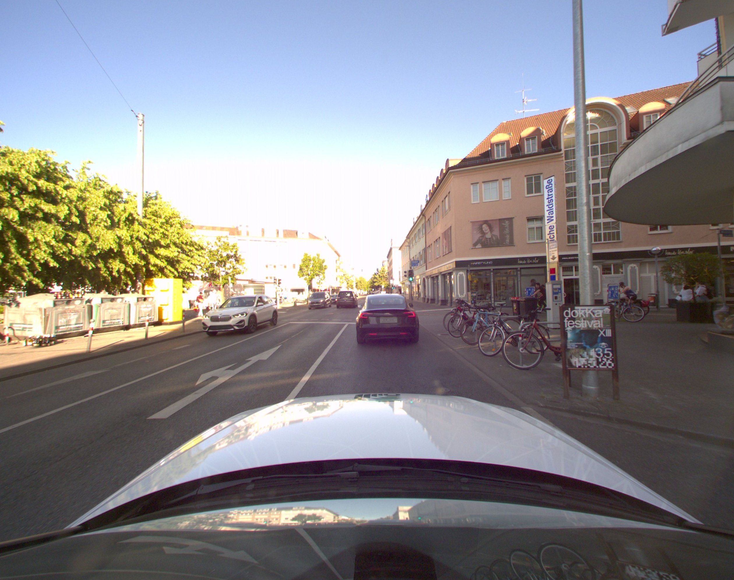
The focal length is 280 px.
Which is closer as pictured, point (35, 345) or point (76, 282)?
point (35, 345)

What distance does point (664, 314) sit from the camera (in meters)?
13.6

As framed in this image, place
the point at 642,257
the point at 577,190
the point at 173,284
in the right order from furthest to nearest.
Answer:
the point at 642,257, the point at 173,284, the point at 577,190

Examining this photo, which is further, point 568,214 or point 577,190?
point 568,214

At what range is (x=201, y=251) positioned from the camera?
18.3m

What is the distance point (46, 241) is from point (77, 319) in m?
2.85

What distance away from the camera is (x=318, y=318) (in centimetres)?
1664

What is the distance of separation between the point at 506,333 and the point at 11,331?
49.8 ft

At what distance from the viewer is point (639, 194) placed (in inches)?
262

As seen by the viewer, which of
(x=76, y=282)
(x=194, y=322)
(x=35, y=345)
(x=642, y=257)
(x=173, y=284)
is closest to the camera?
(x=35, y=345)

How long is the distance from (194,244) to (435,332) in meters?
15.8

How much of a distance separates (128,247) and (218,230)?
65068mm

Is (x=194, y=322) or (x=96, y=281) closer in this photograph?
(x=96, y=281)

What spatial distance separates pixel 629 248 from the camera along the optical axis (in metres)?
18.3

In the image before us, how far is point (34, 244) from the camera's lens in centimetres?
1005

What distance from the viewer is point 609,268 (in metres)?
21.5

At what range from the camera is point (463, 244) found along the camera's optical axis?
73.1ft

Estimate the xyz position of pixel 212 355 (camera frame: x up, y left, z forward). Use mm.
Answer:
(-1652, 3928, 7335)

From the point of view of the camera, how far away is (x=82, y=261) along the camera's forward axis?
1195cm

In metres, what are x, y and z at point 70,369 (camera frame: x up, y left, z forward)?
(-1.83, 6.96, 6.83)

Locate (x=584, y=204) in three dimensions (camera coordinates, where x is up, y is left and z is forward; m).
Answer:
(1.18, -3.01, 3.83)

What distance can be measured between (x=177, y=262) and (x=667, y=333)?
71.2 ft

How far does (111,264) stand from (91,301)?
87.3 inches
